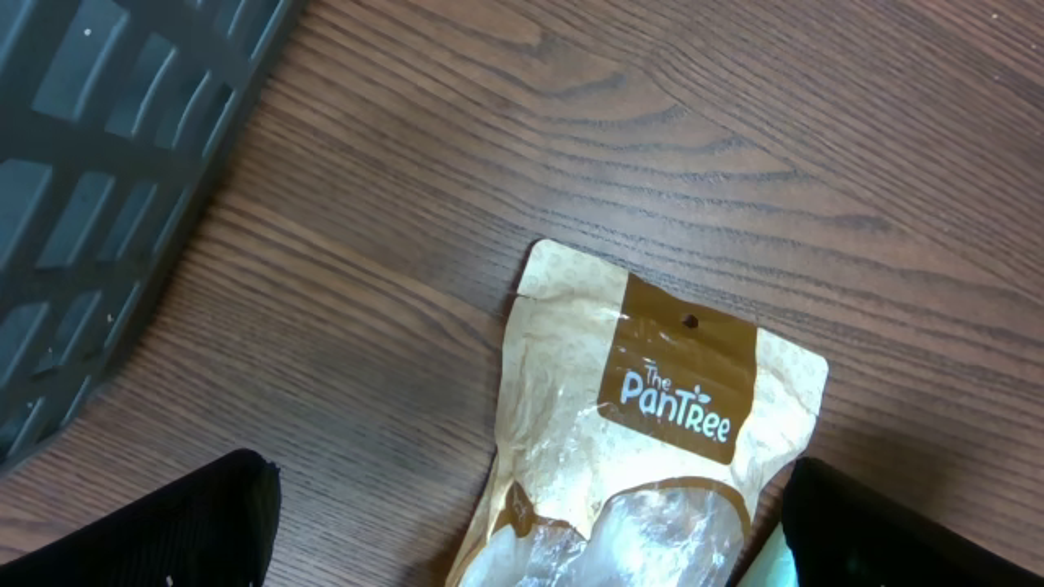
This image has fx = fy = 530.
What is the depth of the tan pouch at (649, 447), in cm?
23.6
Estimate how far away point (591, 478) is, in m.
0.211
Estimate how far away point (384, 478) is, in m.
0.238
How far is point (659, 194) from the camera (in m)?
0.239
